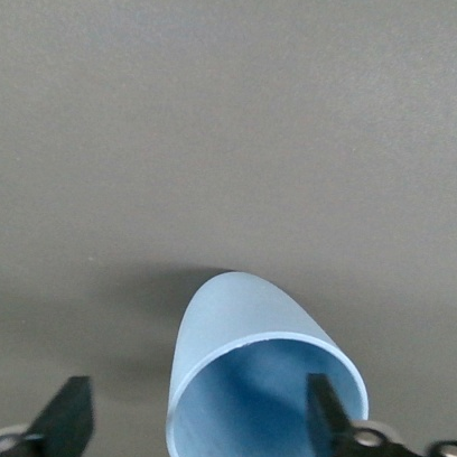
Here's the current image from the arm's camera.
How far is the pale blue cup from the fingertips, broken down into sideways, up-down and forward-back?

right by 0.028 m, down by 0.031 m and forward by 0.024 m

